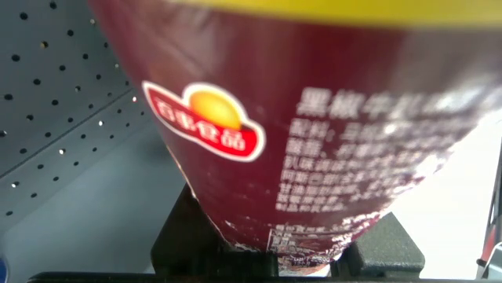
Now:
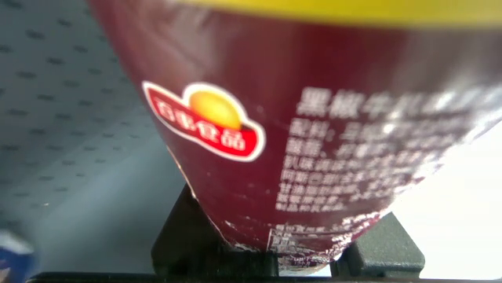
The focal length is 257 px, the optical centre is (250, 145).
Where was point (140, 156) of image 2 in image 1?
[119, 159]
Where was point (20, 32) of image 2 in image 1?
out of view
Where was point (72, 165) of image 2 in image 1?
[45, 170]
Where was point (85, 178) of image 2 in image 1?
[61, 184]
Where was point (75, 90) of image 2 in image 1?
[43, 90]
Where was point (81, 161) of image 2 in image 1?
[54, 166]
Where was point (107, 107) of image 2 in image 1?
[80, 108]
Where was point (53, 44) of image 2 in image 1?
[13, 41]
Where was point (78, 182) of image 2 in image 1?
[53, 188]
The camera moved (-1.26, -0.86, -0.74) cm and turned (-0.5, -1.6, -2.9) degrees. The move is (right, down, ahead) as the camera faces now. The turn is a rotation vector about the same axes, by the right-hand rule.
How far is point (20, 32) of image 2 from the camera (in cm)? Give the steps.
Match in image 1: out of view, so can't triangulate
Depth ≈ 19.9 cm
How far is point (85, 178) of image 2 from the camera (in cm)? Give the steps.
Match in image 1: (61, 184)
Lens distortion: small
Without the rotation = (61, 184) rotated by (0.5, 1.6, 2.9) degrees = (70, 172)
Shift in x = 70 - 85 = -15 px
Pixels from centre = 70 - 250 = -180 px
Depth = (focal length * move right - pixels from centre * move ahead) / shift = (257 * (-1.26) - (-180) * (-0.74)) / (-15) = (-323.82 - 133.2) / (-15) = -457.02 / (-15) = 30.5 cm
